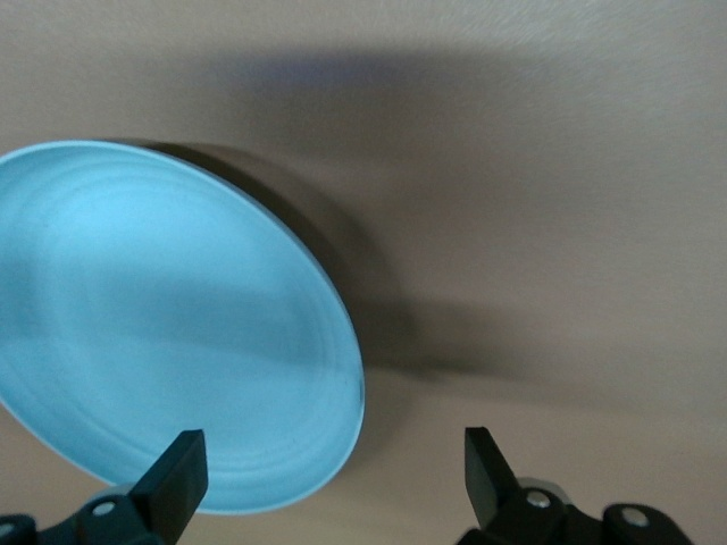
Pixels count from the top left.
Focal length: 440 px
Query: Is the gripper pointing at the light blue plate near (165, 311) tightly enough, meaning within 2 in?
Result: No.
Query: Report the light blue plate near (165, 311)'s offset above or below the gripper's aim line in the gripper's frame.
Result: Up by 1.4 in.
